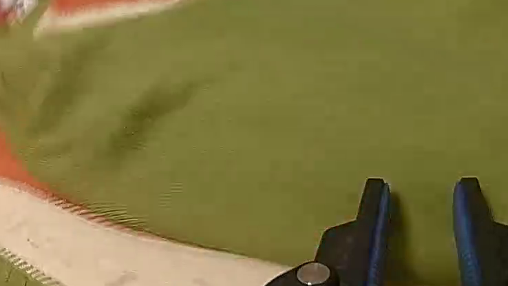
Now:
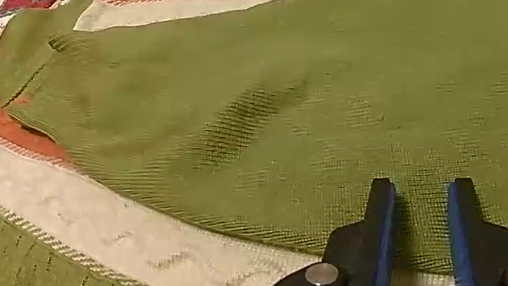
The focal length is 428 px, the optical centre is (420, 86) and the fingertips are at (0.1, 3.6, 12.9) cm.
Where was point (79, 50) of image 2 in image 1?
[29, 63]
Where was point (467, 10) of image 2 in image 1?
[389, 3]
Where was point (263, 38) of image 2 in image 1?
[186, 41]
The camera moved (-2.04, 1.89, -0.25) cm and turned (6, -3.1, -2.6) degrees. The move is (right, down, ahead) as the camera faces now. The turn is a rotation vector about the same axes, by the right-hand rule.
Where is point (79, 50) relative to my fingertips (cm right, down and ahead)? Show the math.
Same point in image 1: (29, 63)
Lens distortion: too large to triangulate
Depth by eye ~ 20.0 cm
Right of the camera ~ -20.9 cm
Down from the camera ~ -2.2 cm
Offset = (right, down, depth) - fingertips = (-20.9, -2.2, 20.0) - (0.1, 3.6, 12.9) = (-21.0, -5.8, 7.1) cm
If I closed now, would that point be between the fingertips? no
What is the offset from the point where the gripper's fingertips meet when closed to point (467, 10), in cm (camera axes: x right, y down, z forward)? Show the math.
Same point in image 1: (389, 3)
Lens distortion: small
Corrected for the turn = (389, 3) rotated by (-6, 3.1, 2.6) degrees = (415, 48)
Parallax in x = 415 - 467 = -52 px
Pixels from centre = 415 - 420 = -5 px
Depth = (focal length * move right - pixels from centre * move ahead) / parallax = (428 * (-2.04) - (-5) * (-0.25)) / (-52) = (-873.12 - 1.25) / (-52) = -874.37 / (-52) = 16.8 cm
Right of the camera = (x - centre x) * depth / focal length = (467 - 420) * 16.8 / 428 = 1.8 cm
Down from the camera = (y - centre y) * depth / focal length = (10 - 86) * 16.8 / 428 = -3.0 cm
Offset = (right, down, depth) - fingertips = (1.8, -3.0, 16.8) - (0.1, 3.6, 12.9) = (1.7, -6.6, 3.9) cm
If I closed now, would that point be between the fingertips? no
